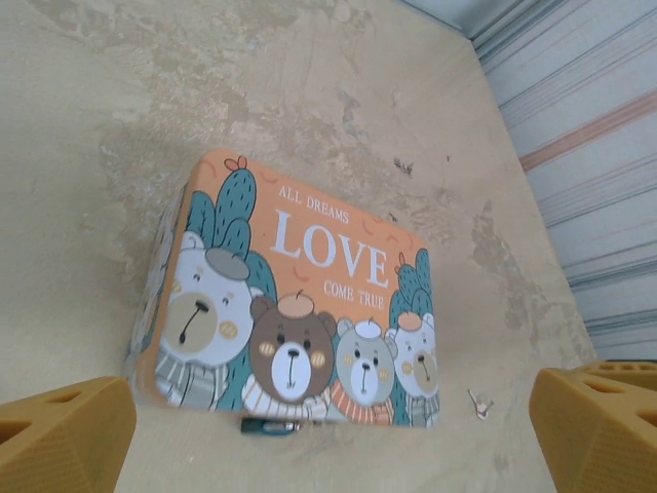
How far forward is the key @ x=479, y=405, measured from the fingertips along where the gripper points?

approximately 21.0 centimetres

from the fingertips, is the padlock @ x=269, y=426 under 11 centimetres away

nope

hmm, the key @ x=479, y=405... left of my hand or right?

right

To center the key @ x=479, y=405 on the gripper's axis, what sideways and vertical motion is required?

right 14.8 centimetres / down 23.8 centimetres

